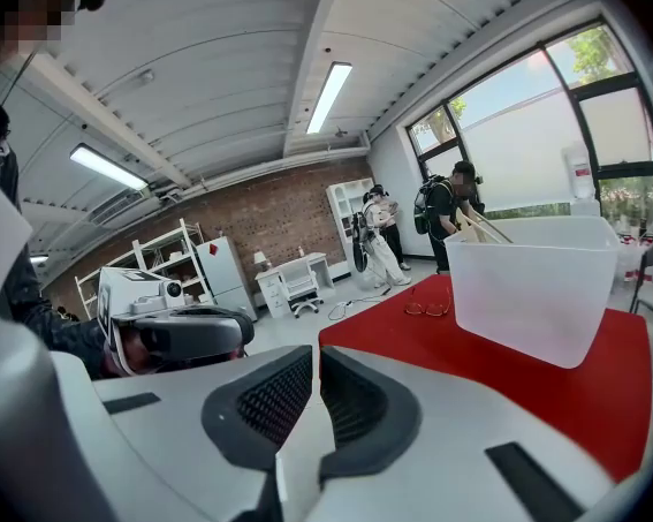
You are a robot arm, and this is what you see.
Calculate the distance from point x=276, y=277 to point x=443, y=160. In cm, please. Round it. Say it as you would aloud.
three hundred forty-nine centimetres
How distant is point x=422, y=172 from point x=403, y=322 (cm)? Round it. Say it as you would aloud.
three hundred forty-three centimetres
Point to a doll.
not visible
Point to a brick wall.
x=262, y=217
